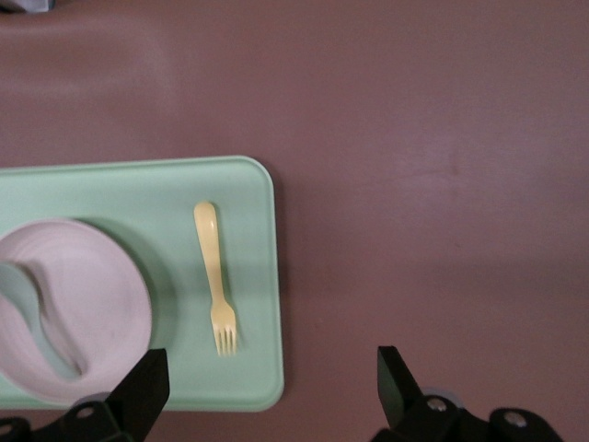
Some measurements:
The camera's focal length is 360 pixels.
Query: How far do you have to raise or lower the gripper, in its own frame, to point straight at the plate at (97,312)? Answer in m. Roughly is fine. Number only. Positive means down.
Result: 0.06
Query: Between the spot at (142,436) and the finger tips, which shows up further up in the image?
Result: The finger tips.
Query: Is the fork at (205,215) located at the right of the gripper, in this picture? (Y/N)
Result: N.
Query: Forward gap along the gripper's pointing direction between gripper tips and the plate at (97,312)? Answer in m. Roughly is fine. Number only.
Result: 0.22
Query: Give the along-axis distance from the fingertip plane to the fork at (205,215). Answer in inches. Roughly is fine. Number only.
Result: 8
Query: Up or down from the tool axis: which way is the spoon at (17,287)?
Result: down
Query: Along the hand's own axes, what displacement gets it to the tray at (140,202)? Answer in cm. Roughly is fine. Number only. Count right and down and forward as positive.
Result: -15, -6, 22
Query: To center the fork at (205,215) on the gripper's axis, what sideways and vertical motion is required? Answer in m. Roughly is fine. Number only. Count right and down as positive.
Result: -0.08, -0.04
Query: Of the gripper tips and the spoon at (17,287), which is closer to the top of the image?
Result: The spoon at (17,287).
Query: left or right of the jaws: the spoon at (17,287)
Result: left
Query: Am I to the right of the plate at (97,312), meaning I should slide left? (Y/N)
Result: Y.
